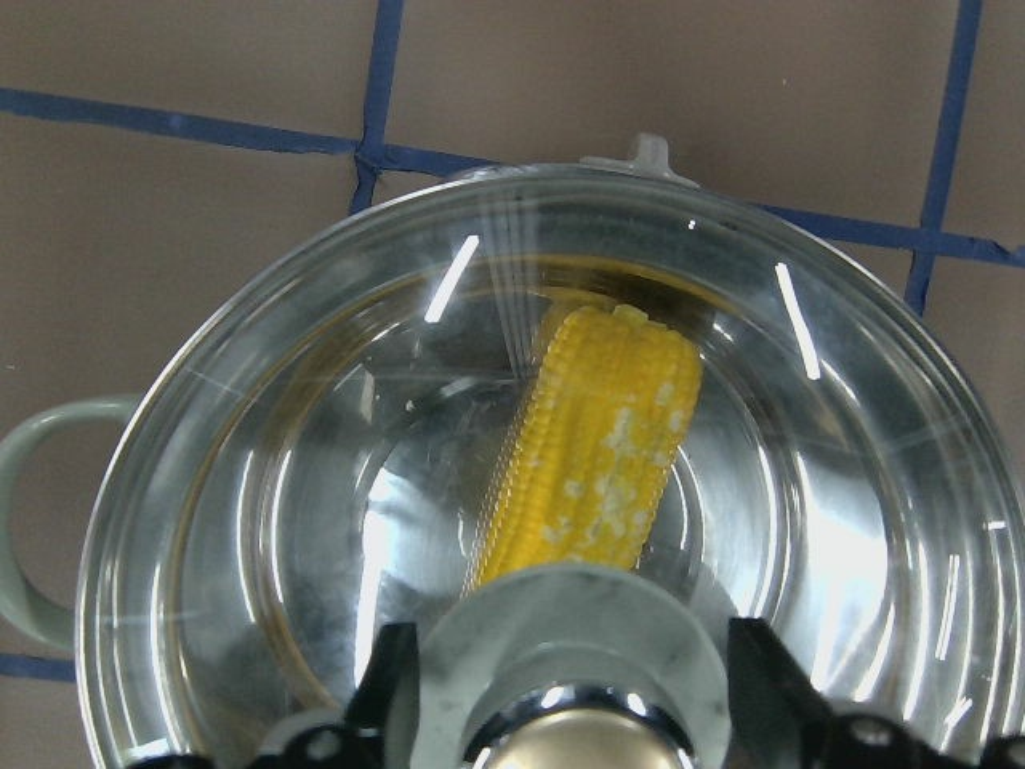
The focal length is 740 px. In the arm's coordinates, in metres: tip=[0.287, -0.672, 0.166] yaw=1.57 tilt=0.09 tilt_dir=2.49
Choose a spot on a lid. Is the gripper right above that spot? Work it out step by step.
Lid: pixel (290, 505)
Spot straight below the gripper: (570, 652)
Error right in the image ≈ -0.086 m
Error up in the image ≈ 0.013 m
Image right, in the arm's axes = (cos(yaw), sin(yaw)) = (cos(1.57), sin(1.57)) = (0.001, 1.000)
Image up, in the arm's axes = (-sin(yaw), cos(yaw)) = (-1.000, 0.001)
Move = error right · image right + error up · image up = -0.086 · (0.001, 1.000) + 0.013 · (-1.000, 0.001) = (-0.013, -0.086) m
Goal = tip + move = (0.287, -0.672) + (-0.013, -0.086) = (0.274, -0.758) m
Distance to move = √((-0.013)² + (-0.086)²) = 0.087 m
Lined up (within 0.02 m)? 0.087 ≥ 0.02, so no
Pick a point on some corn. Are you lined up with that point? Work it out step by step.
Corn: pixel (602, 425)
Spot straight below the gripper: (570, 652)
Error right in the image ≈ 0.019 m
Error up in the image ≈ 0.042 m
Image right, in the arm's axes = (cos(yaw), sin(yaw)) = (cos(1.57), sin(1.57)) = (0.001, 1.000)
Image up, in the arm's axes = (-sin(yaw), cos(yaw)) = (-1.000, 0.001)
Move = error right · image right + error up · image up = 0.019 · (0.001, 1.000) + 0.042 · (-1.000, 0.001) = (-0.042, 0.019) m
Goal = tip + move = (0.287, -0.672) + (-0.042, 0.019) = (0.245, -0.653) m
Distance to move = √((-0.042)² + 0.019²) = 0.046 m
Lined up (within 0.02 m)? 0.046 ≥ 0.02, so no
